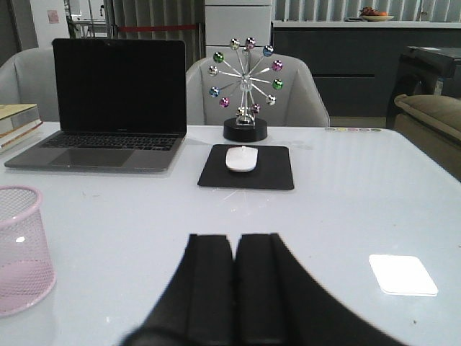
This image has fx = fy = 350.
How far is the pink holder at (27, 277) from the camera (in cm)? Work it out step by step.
Real span ≈ 12.1 cm
Edge pixels: (27, 187), (27, 307)
Apparent span = 307 − 187 = 120 px
Distance from the camera = focal length × real span ÷ apparent span = 350 × 12.1 ÷ 120 = 35.3 cm
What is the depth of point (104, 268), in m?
0.406
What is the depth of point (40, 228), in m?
0.364
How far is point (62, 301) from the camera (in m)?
0.362
